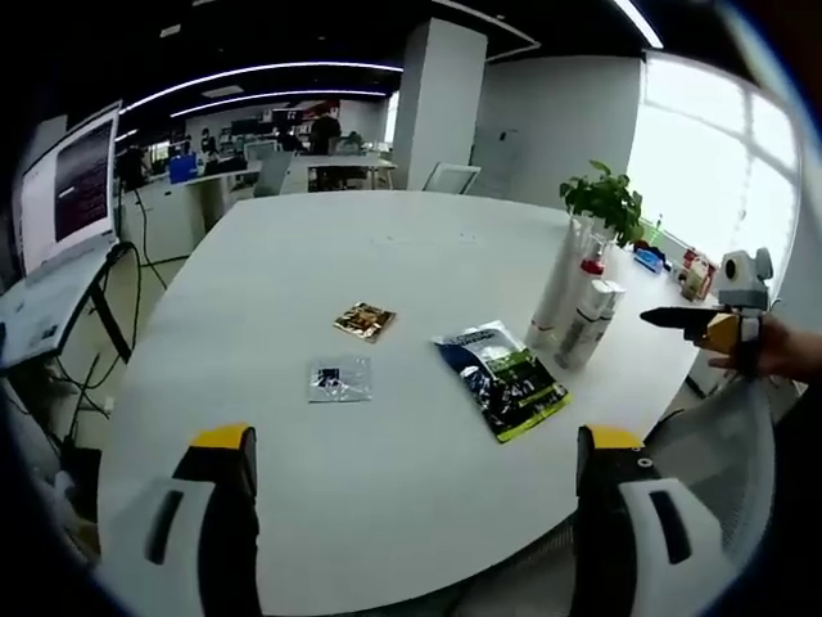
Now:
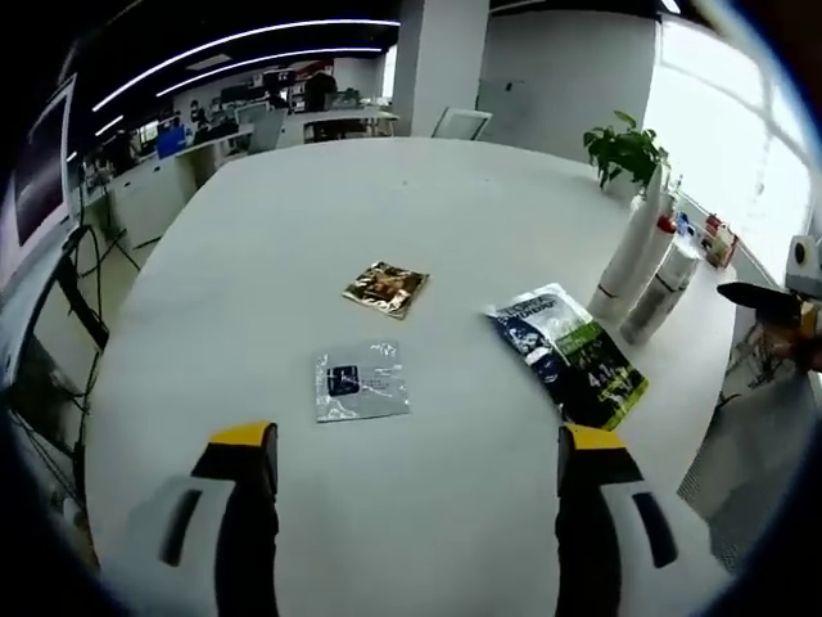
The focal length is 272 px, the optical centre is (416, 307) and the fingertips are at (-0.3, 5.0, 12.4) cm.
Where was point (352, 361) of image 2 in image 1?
[336, 367]
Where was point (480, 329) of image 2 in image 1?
[429, 353]
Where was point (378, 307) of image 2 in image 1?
[357, 334]
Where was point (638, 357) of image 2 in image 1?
[568, 378]
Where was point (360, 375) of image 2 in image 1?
[340, 376]
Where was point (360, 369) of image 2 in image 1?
[341, 371]
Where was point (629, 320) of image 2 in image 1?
[560, 348]
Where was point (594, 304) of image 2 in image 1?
[529, 335]
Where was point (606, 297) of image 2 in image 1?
[539, 330]
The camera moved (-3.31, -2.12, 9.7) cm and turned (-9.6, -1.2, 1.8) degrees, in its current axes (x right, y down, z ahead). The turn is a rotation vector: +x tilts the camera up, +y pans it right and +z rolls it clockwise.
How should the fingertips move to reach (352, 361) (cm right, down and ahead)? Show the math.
Same point in image 1: (336, 367)
Lens distortion: small
Without the rotation = (336, 367) rotated by (9.6, 1.2, -1.8) degrees = (345, 323)
Parallax in y = 323 − 361 = -38 px
Pixels from centre = 323 − 307 = 16 px
Depth = (focal length × move down − pixels from centre × move ahead) / parallax = (272 × (-2.12) − 16 × 9.7) / (-38) = (-576.64 − 155.2) / (-38) = -731.84 / (-38) = 19.3 cm
Right of the camera ≈ -4.7 cm
Down from the camera ≈ 3.9 cm
Offset = (right, down, depth) − fingertips = (-4.7, 3.9, 19.3) − (-0.3, 5.0, 12.4) = (-4.4, -1.1, 6.9) cm
Between the fingers? no
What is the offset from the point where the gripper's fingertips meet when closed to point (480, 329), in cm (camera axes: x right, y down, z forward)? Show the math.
Same point in image 1: (429, 353)
Lens distortion: small
Without the rotation = (429, 353) rotated by (9.6, 1.2, -1.8) degrees = (435, 307)
Parallax in x = 435 − 480 = -45 px
Pixels from centre = 435 − 416 = 19 px
Depth = (focal length × move right − pixels from centre × move ahead) / parallax = (272 × (-3.31) − 19 × 9.7) / (-45) = (-900.32 − 184.3) / (-45) = -1084.62 / (-45) = 24.1 cm
Right of the camera ≈ 5.8 cm
Down from the camera ≈ 2.0 cm
Offset = (right, down, depth) − fingertips = (5.8, 2.0, 24.1) − (-0.3, 5.0, 12.4) = (6.1, -3.0, 11.7) cm
Between the fingers? no
